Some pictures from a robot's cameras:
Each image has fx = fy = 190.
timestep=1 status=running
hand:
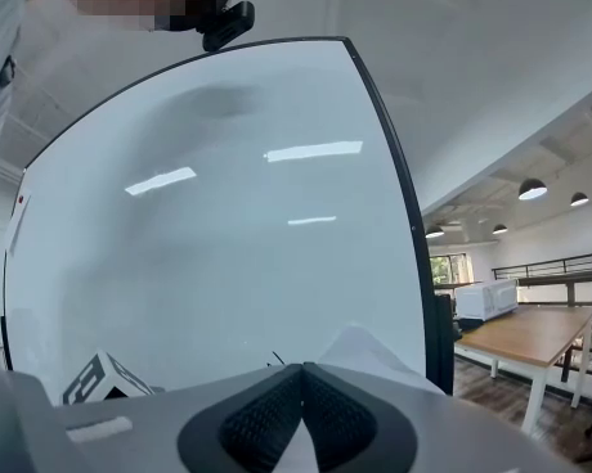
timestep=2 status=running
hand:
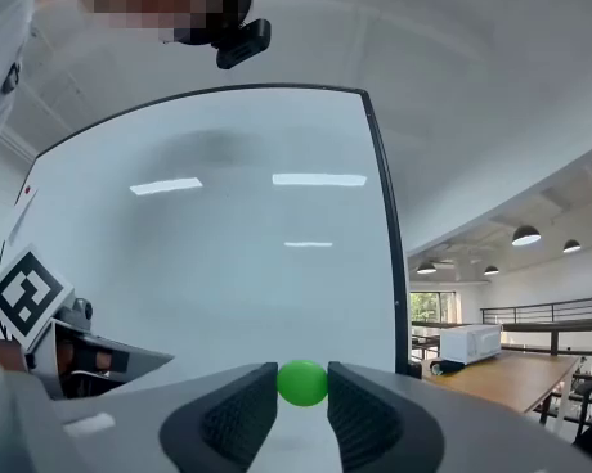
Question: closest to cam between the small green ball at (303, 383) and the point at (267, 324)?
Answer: The small green ball at (303, 383)

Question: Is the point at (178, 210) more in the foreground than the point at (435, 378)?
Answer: Yes

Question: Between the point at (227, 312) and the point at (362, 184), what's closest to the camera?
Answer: The point at (227, 312)

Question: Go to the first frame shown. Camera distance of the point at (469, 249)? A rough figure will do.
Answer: 309 cm

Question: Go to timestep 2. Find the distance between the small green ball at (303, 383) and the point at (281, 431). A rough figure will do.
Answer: 21 cm

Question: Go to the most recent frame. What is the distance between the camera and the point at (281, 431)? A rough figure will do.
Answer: 19 cm

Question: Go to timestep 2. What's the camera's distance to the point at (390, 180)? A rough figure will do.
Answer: 33 cm

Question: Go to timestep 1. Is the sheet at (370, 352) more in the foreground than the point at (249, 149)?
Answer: Yes

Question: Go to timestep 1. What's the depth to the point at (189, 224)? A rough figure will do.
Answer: 25 cm

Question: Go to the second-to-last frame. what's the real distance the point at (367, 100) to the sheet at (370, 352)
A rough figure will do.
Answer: 40 cm

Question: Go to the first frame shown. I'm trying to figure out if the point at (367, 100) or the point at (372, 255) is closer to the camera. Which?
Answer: The point at (372, 255)

